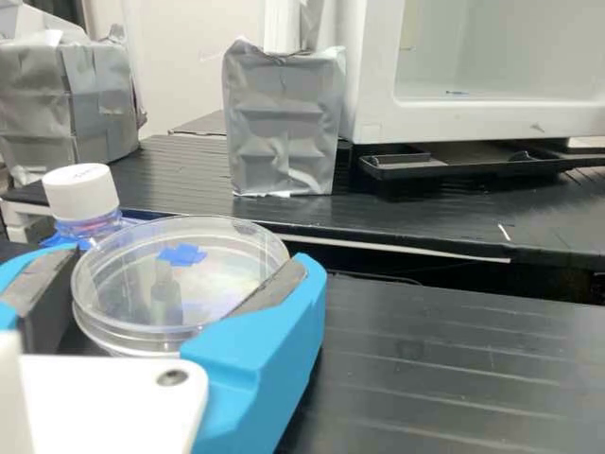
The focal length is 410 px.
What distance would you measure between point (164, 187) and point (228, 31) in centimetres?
87.1

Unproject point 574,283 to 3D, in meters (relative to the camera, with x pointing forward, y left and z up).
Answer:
(0.275, -0.177, -0.037)

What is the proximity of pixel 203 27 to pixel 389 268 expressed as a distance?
1045 millimetres

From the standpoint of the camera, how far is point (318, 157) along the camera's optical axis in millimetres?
352

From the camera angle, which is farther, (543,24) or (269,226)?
(543,24)

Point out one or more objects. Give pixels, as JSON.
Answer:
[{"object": "petri dish", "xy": [118, 292]}]

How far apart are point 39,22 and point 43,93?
0.09 metres

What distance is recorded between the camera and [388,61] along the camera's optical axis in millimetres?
343

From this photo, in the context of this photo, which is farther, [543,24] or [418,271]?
[543,24]

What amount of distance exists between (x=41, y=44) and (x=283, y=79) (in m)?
0.21

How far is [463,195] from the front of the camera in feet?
1.20

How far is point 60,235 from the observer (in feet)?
0.89

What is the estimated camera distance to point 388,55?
13.42 inches

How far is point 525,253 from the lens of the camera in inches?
10.76

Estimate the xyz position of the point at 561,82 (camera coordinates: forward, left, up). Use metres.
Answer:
(0.489, -0.300, 0.169)

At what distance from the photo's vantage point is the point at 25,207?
0.34 m

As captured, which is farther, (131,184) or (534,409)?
(131,184)

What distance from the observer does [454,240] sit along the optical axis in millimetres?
283
